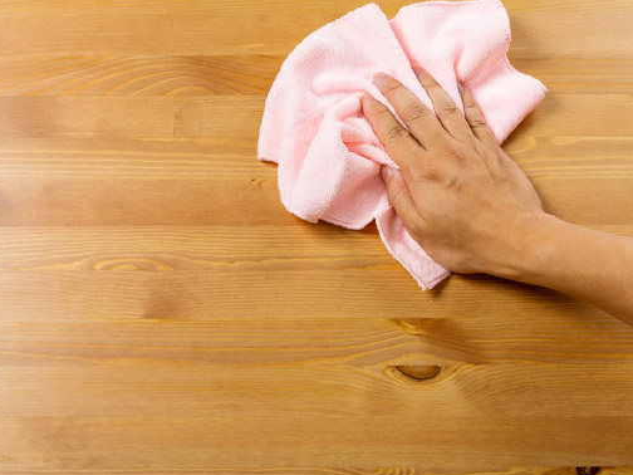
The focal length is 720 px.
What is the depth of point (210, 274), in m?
0.563
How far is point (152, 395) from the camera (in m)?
0.546
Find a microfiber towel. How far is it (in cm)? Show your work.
Pixel: (342, 131)
Endpoints: (281, 196), (500, 5)
Size in pixels = √((500 - 281)² + (196 - 5)²) = 291 px
Actual size ≈ 23.0 cm
Depth = focal length · actual size / size in pixels = 720 · 23.0 / 291 = 56.9 cm
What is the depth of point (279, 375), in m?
0.549
